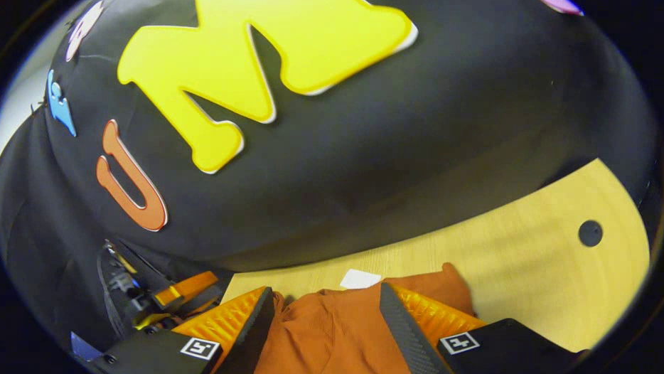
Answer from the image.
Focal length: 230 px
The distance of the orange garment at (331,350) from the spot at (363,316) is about 9.6 centimeters.
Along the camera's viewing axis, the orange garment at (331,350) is 30.6 centimeters out.
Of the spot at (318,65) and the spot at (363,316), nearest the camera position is the spot at (318,65).
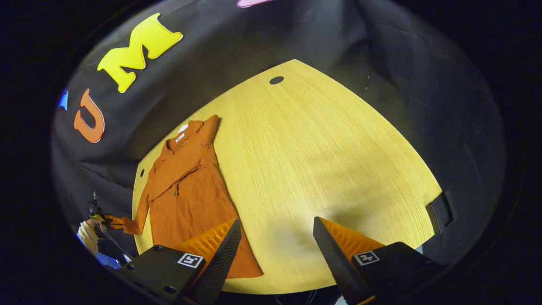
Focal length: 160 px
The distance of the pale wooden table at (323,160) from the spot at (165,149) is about 62.8 centimeters.
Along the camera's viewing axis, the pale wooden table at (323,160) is 26.1 centimeters out.
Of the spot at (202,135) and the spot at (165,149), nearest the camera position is the spot at (202,135).
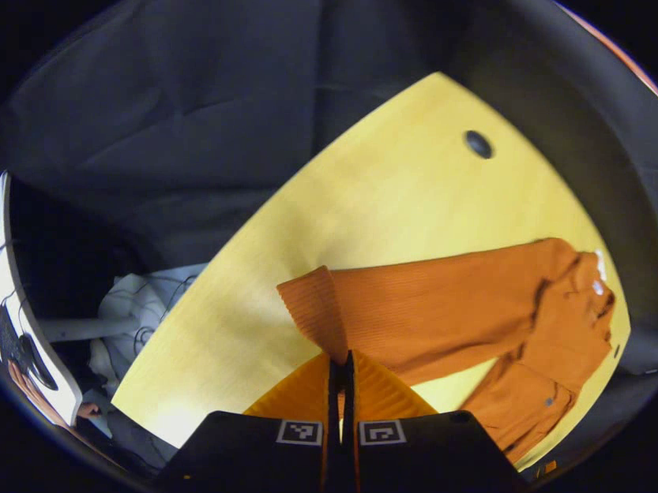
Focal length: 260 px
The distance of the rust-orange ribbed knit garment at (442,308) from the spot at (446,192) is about 14.9 centimeters.
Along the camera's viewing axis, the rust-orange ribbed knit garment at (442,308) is 22.5 centimeters out.
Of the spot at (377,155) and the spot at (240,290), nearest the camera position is the spot at (240,290).
